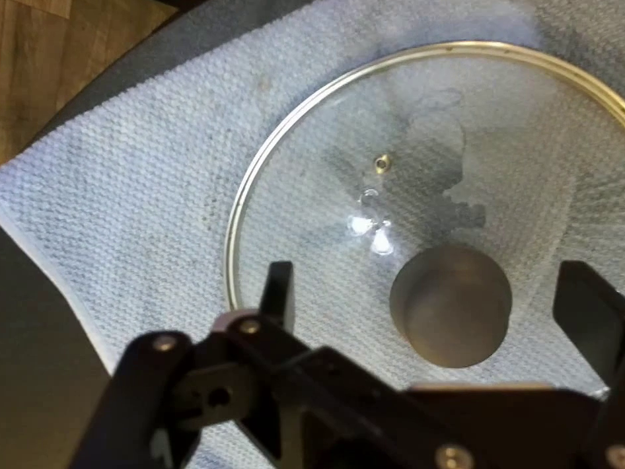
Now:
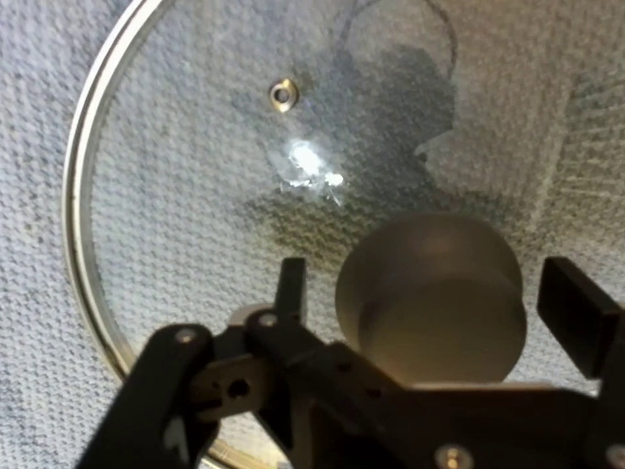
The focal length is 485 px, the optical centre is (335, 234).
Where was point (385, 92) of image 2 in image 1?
[442, 169]
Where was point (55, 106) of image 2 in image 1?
[243, 149]
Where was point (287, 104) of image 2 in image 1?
[383, 169]
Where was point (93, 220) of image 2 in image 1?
[244, 221]
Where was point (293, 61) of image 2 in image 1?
[389, 143]
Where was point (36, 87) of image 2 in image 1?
[237, 137]
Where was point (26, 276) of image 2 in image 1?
[193, 250]
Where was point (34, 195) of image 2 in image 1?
[214, 200]
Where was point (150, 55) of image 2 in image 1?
[305, 128]
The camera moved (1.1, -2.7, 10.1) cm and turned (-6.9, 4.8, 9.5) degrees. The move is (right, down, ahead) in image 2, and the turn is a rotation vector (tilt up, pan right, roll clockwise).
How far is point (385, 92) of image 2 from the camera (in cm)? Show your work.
Same point in image 1: (442, 169)
Lens distortion: small
Without the rotation = (442, 169) rotated by (6.9, -4.8, -9.5) degrees = (385, 96)
Parallax in y = 96 - 92 = 4 px, too small to triangulate
Estimated depth: about 17.1 cm
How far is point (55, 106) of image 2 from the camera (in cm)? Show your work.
Same point in image 1: (243, 149)
Lens distortion: small
Without the rotation = (243, 149) rotated by (6.9, -4.8, -9.5) degrees = (179, 106)
Parallax in x = 179 - 55 = 124 px
Pixels from centre = 179 - 335 = -156 px
Depth = (focal length * move right - pixels from centre * move ahead) / parallax = (485 * 1.1 - (-156) * 10.1) / 124 = (533.5 - (-1575.6)) / 124 = 2109.1 / 124 = 17.0 cm
